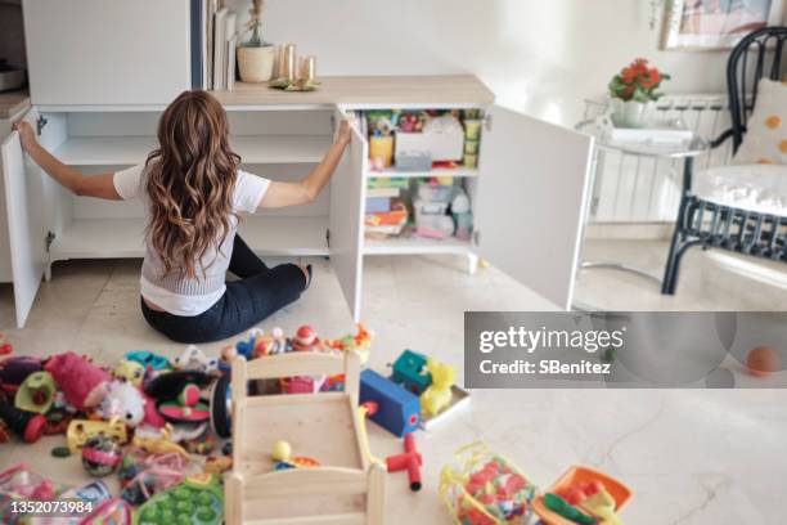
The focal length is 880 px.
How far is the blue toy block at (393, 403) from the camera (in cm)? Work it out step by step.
Edges: (359, 387), (420, 424)
True size ≈ 17.9 cm
Size in pixels = √((420 - 359)² + (424 - 387)²) = 71 px
Depth = focal length × true size / size in pixels = 880 × 17.9 / 71 = 221.9 cm
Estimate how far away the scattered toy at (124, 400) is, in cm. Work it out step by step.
Edges: (101, 402), (145, 416)
True size ≈ 11.1 cm
Size in pixels = √((145 - 101)² + (416 - 402)²) = 46 px
Depth = focal length × true size / size in pixels = 880 × 11.1 / 46 = 212.3 cm
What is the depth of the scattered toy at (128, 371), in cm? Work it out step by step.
Edges: (112, 368), (143, 381)
True size ≈ 8.8 cm
Size in pixels = √((143 - 112)² + (381 - 368)²) = 34 px
Depth = focal length × true size / size in pixels = 880 × 8.8 / 34 = 227.8 cm
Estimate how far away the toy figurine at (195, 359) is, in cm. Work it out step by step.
Edges: (173, 359), (217, 364)
True size ≈ 11.8 cm
Size in pixels = √((217 - 173)² + (364 - 359)²) = 44 px
Depth = focal length × true size / size in pixels = 880 × 11.8 / 44 = 236.0 cm
